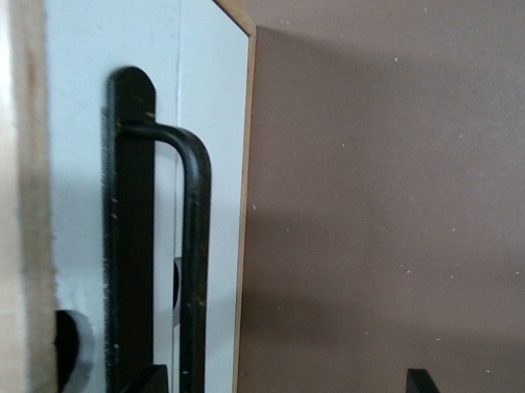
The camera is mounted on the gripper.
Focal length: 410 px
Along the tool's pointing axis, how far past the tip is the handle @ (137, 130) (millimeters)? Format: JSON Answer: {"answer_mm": 10}
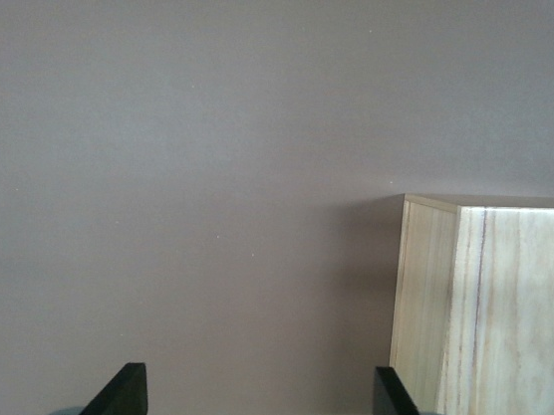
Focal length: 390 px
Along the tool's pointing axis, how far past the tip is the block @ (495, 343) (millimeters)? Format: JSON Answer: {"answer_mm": 291}
